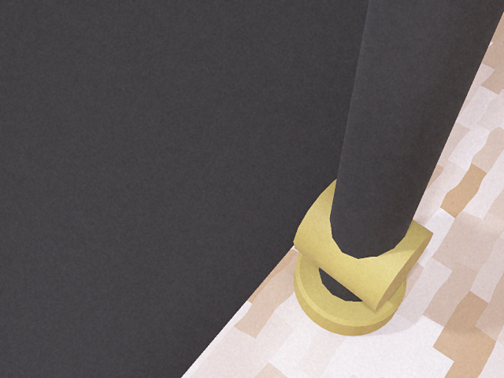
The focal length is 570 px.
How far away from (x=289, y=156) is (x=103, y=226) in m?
0.580

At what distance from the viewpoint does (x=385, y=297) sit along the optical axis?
0.525 meters

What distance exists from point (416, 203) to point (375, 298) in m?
0.109

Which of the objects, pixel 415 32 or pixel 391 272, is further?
pixel 391 272

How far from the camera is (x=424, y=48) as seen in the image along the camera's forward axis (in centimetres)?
28.8

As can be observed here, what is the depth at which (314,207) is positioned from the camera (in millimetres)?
521

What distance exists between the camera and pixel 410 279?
0.633 meters

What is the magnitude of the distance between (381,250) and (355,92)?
175mm

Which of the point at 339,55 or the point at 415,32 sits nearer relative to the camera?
the point at 415,32

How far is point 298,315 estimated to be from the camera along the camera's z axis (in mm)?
608

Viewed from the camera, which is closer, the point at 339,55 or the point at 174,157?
the point at 174,157

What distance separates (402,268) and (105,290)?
111.7 centimetres

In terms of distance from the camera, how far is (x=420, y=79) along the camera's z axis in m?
0.307

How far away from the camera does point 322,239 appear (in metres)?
0.518

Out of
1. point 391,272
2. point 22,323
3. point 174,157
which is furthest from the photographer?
point 174,157

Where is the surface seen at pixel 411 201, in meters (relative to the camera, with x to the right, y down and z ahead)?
(0.119, 0.010, 0.424)

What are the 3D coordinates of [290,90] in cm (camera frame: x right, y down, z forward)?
(12.8, -32.6, 187.9)

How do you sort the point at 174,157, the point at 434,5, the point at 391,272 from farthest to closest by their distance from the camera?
the point at 174,157, the point at 391,272, the point at 434,5

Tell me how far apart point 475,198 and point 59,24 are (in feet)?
5.797

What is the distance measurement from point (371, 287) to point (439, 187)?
255mm

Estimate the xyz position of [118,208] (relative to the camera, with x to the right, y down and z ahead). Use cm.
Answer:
(-37.7, 5.4, 161.0)

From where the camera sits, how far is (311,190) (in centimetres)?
165.3

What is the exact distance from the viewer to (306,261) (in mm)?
606
